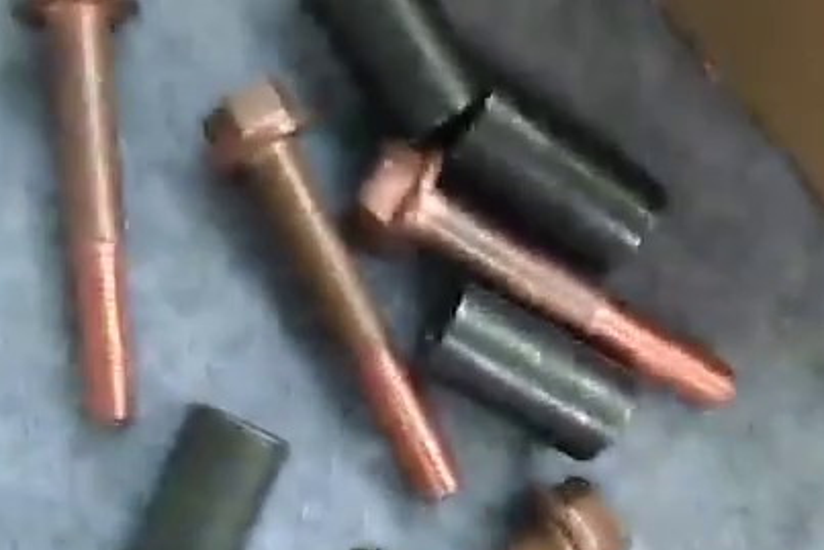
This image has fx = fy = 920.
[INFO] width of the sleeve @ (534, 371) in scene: 0.6 inches
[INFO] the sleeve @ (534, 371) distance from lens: 5.9 inches
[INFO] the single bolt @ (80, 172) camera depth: 5.9 inches
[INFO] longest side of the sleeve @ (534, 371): 1.5 inches
